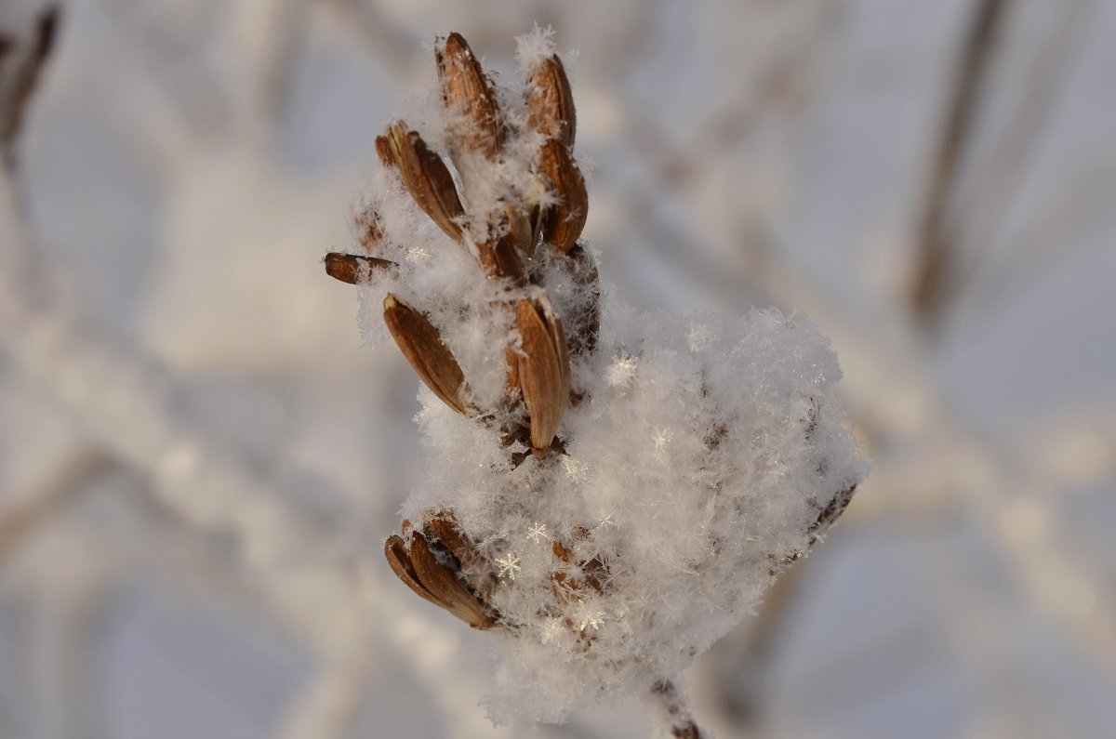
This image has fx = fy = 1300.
(1) Estimate how far from the lens the brown seed pod @ (542,371) is. Roughly is fine.
Solution: approx. 0.10 m
(2) How much does the brown seed pod @ (542,371) measure along its longest side? Roughly is fine.
Solution: approx. 0.01 m
(3) To pick up the frosty plant fragment @ (577,409), how wide is it across? Roughly is fine.
Solution: approx. 0.04 m
(4) How wide should I open the fingers to get around the cluster of seed pod @ (500,261)? Roughly is fine.
Solution: approx. 0.02 m
(5) Next: overall length of the cluster of seed pod @ (500,261). Roughly is fine.
Solution: approx. 0.04 m
(6) How much length does the frosty plant fragment @ (577,409) have? Roughly is fine.
Solution: approx. 0.06 m
(7) Range to the frosty plant fragment @ (577,409)? Roughly is fine.
Solution: approx. 0.11 m
